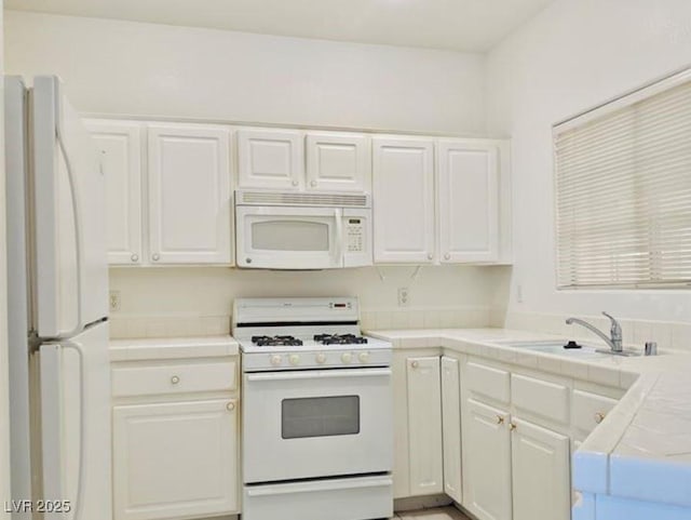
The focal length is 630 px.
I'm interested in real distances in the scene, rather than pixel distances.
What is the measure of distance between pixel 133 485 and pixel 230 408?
547 millimetres

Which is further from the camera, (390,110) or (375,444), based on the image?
(390,110)

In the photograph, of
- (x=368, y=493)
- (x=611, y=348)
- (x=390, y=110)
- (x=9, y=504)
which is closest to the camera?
(x=9, y=504)

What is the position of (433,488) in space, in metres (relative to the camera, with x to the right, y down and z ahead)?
(0.46, 1.18, 3.25)

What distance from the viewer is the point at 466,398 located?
9.91ft

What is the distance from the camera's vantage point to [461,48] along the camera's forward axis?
3.94m

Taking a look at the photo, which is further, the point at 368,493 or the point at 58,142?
the point at 368,493

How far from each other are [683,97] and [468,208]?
4.49 ft

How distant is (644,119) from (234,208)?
1.98m

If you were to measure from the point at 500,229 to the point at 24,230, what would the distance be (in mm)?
2892

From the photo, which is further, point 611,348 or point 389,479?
point 389,479

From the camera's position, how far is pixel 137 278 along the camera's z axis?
3.46 m

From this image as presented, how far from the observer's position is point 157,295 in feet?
11.5

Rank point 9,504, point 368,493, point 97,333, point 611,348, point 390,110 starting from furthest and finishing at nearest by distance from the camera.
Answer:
1. point 390,110
2. point 368,493
3. point 611,348
4. point 97,333
5. point 9,504

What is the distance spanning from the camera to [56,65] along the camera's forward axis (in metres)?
3.40

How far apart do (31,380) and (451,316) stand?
2962 millimetres

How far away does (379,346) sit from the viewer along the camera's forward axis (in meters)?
3.12

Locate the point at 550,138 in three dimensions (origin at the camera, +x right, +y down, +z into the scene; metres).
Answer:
(1.09, -0.64, 3.34)

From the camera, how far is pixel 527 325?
3.53 metres

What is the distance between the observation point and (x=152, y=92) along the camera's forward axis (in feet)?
11.5

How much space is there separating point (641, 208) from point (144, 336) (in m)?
2.58

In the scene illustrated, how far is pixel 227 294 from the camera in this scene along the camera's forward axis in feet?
11.8

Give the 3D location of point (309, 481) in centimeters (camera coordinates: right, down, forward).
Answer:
(-17, 106, 299)
